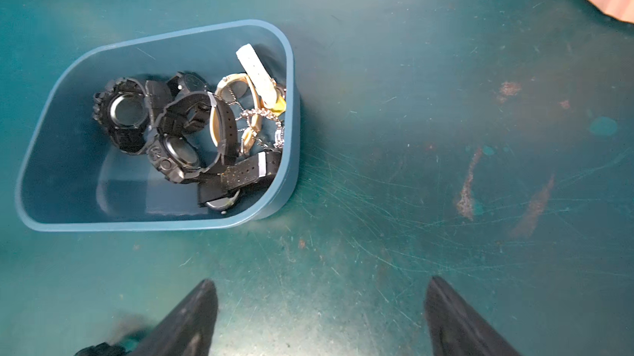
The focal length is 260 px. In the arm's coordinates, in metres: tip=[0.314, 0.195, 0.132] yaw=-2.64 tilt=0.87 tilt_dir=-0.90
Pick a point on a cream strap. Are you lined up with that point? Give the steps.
Cream strap: pixel (237, 77)
Where the gripper would land, going straight down: (344, 285)
Offset right in the image ≈ -0.096 m
Offset up in the image ≈ 0.175 m
Image right, in the arm's axes = (cos(yaw), sin(yaw)) = (cos(-2.64), sin(-2.64)) = (-0.877, -0.481)
Image up, in the arm's axes = (-sin(yaw), cos(yaw)) = (0.481, -0.877)
Move = offset right × image right + offset up × image up = -0.096 × (-0.877, -0.481) + 0.175 × (0.481, -0.877) = (0.168, -0.107) m
New position = tip + move = (0.314, 0.195) + (0.168, -0.107) = (0.482, 0.088) m
Distance to move = √(0.168² + (-0.107)²) = 0.199 m
Lined up (within 0.02 m)? 0.199 ≥ 0.02, so no
